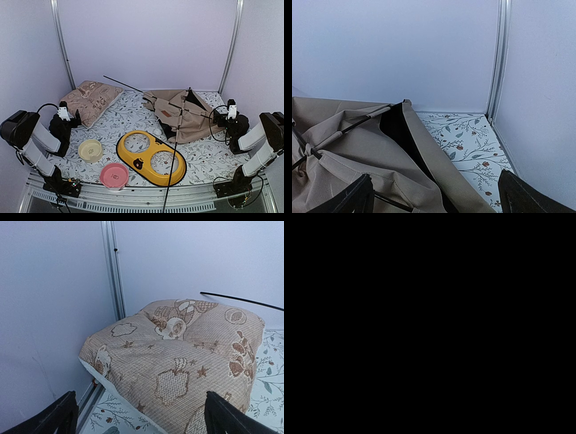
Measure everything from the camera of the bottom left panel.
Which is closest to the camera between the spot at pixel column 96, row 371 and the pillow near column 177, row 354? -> The pillow near column 177, row 354.
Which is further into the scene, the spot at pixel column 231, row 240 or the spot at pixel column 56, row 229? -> The spot at pixel column 231, row 240.
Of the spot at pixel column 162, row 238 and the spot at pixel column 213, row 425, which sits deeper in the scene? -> The spot at pixel column 162, row 238.
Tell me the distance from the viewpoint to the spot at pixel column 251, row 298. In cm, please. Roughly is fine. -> ~41 cm.
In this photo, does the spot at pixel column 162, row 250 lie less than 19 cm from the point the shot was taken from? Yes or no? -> No.
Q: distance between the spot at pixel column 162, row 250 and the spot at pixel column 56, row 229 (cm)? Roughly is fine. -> ~31 cm.
